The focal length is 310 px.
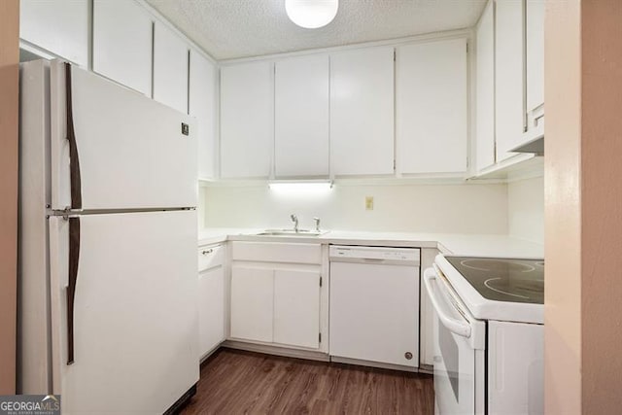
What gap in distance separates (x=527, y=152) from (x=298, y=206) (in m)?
1.70

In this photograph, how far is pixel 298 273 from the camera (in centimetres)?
210

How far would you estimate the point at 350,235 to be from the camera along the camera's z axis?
86.5 inches

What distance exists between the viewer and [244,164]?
2.52m

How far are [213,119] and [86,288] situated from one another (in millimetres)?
1772

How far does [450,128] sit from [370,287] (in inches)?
48.0

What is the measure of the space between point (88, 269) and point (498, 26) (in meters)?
2.18

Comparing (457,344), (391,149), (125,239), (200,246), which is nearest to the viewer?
(457,344)

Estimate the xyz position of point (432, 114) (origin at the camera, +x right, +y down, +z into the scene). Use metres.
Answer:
(0.86, -0.66, 2.16)

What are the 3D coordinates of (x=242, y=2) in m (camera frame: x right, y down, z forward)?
(-0.41, -1.22, 1.83)

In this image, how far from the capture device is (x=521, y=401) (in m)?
0.72

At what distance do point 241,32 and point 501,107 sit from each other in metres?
1.73

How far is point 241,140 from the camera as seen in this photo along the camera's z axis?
2523 mm

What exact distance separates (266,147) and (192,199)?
3.23 feet

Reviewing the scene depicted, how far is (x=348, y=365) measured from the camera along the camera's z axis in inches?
81.0

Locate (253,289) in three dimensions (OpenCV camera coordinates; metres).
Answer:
(-0.41, 0.58, 2.17)

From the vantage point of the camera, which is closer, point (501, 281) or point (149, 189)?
point (501, 281)

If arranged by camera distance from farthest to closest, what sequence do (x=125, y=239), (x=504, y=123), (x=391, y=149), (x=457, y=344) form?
1. (x=391, y=149)
2. (x=504, y=123)
3. (x=125, y=239)
4. (x=457, y=344)

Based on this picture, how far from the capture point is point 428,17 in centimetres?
198

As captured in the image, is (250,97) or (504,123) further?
(250,97)

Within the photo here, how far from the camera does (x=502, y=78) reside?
153cm

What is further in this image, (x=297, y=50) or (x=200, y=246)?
(x=297, y=50)

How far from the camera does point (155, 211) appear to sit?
4.55ft
